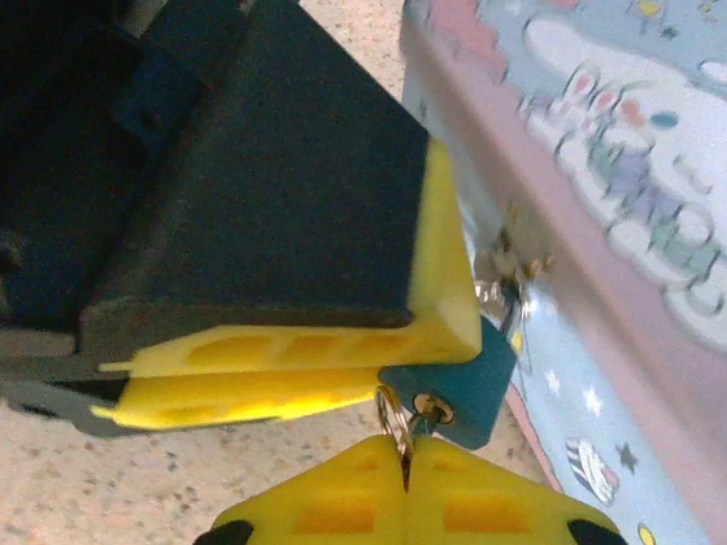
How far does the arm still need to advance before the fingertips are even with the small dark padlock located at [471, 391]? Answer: 0.6 cm.
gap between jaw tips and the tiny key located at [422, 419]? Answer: 0.9 cm.
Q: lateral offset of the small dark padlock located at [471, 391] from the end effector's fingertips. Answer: 1.2 cm to the right.
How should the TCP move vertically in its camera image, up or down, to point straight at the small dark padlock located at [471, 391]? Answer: Up.
